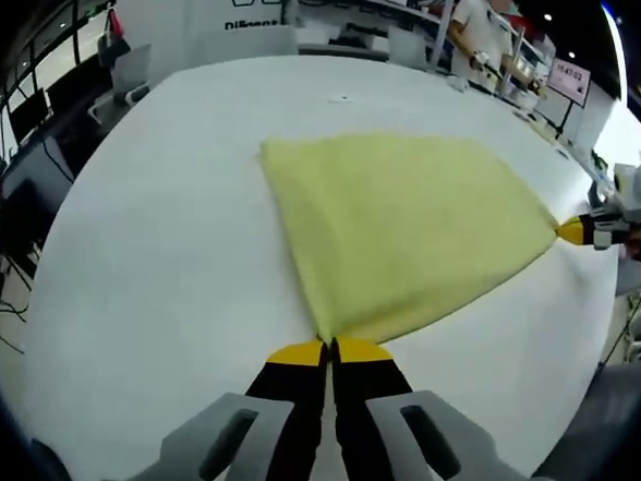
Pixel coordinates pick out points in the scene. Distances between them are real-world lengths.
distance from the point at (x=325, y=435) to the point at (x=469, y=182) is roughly 0.274m
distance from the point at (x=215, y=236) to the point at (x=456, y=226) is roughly 0.200m
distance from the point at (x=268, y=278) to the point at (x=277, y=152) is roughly 0.135m
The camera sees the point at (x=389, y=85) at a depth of 0.484m.
